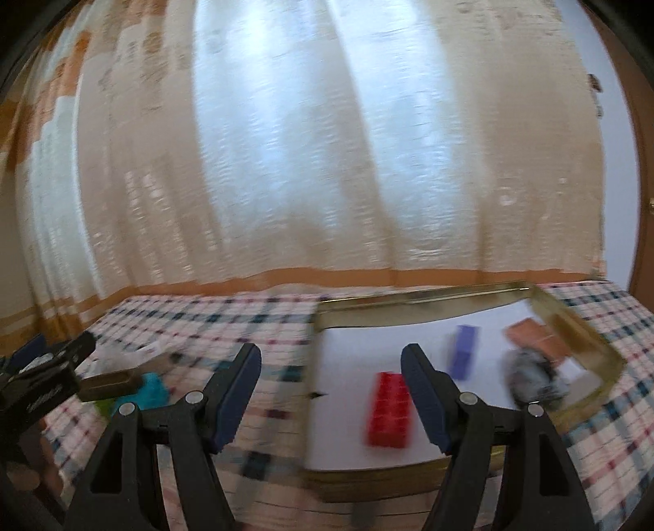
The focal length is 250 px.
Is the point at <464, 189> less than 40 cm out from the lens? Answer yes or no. Yes
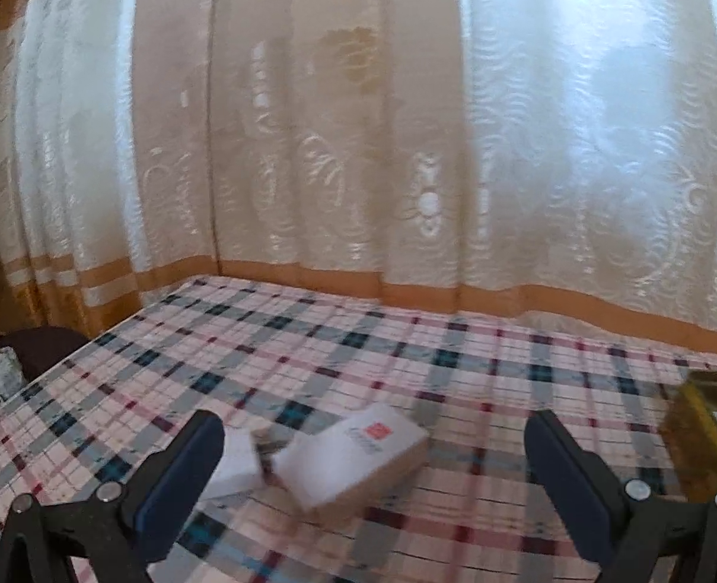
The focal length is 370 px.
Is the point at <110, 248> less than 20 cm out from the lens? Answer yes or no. No
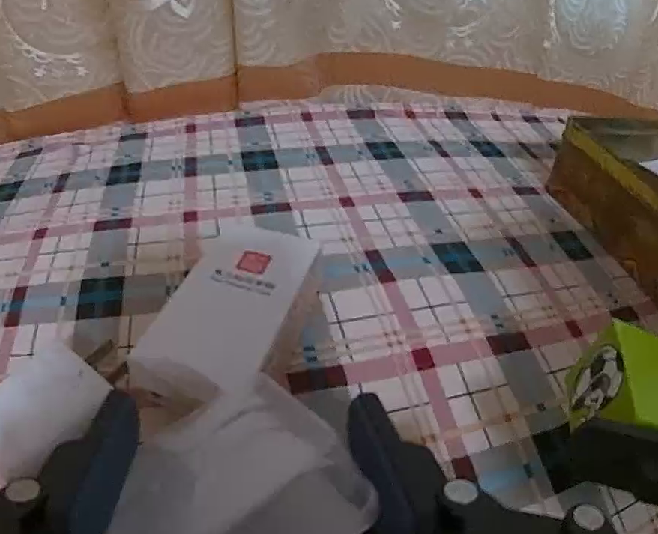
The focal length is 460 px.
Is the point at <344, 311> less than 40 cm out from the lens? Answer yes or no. Yes
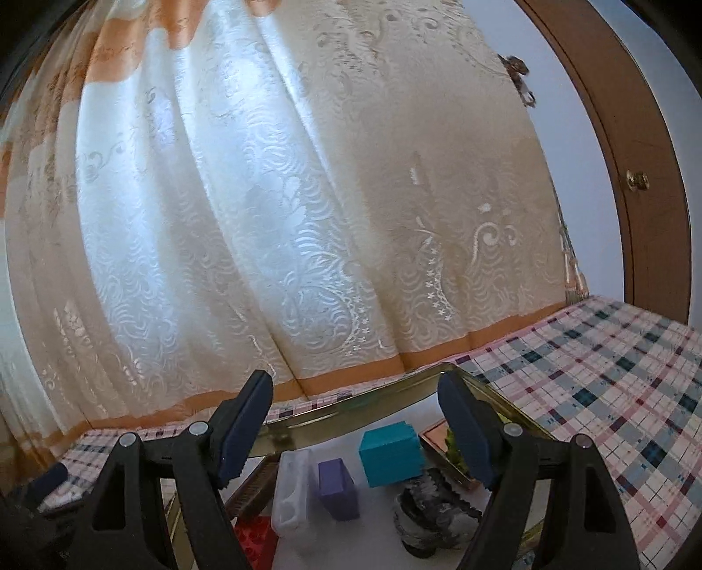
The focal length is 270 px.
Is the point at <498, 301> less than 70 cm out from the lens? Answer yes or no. Yes
